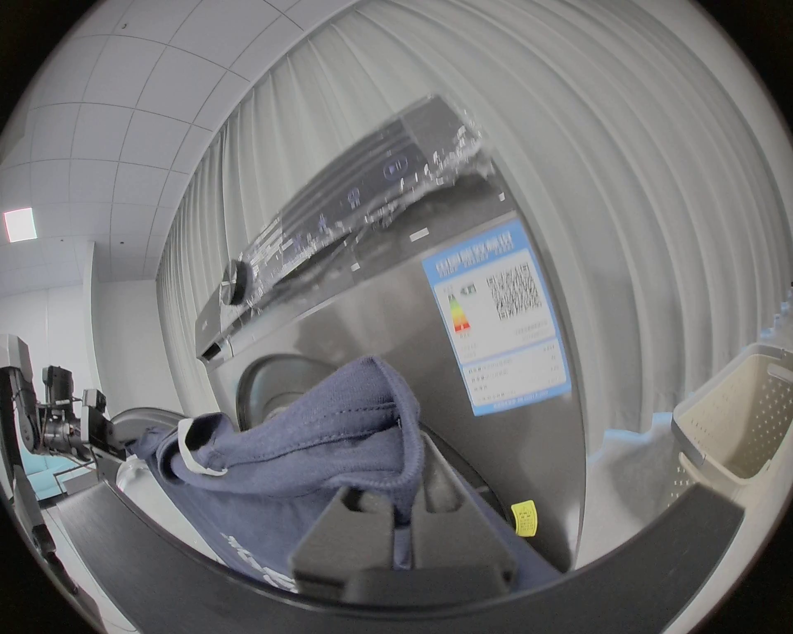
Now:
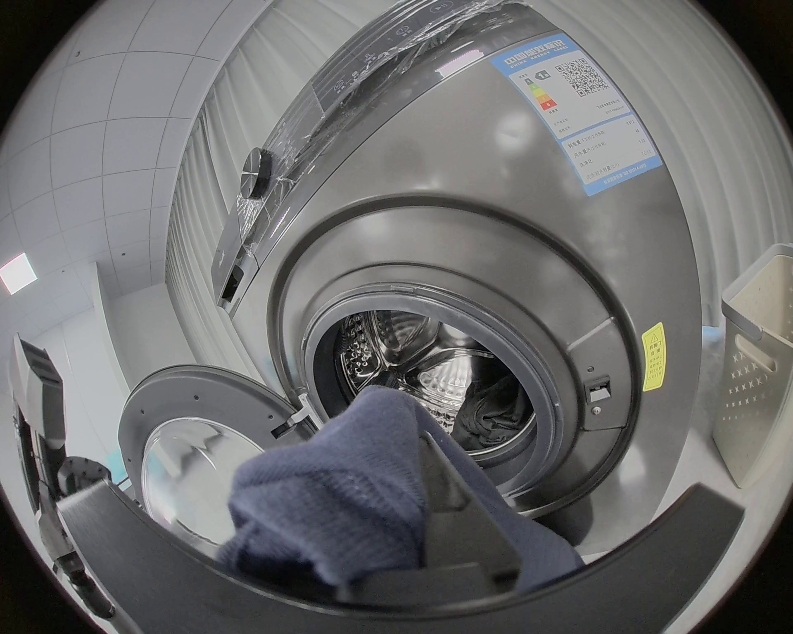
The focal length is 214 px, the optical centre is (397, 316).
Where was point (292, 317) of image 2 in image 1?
[254, 406]
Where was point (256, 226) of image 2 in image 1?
[232, 326]
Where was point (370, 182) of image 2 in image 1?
[312, 346]
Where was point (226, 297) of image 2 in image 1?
[206, 356]
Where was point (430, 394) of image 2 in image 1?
hidden
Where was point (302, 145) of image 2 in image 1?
[267, 288]
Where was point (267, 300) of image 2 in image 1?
[237, 382]
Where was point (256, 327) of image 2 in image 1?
[227, 395]
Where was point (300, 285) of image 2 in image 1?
[262, 386]
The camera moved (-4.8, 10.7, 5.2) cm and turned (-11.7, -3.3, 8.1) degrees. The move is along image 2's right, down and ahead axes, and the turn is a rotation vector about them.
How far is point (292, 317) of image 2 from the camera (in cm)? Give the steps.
In image 1: (254, 406)
Lens distortion: too large to triangulate
Estimated depth ≈ 27.8 cm
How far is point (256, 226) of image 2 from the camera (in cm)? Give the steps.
In image 1: (232, 326)
Lens distortion: too large to triangulate
Estimated depth ≈ 23.1 cm
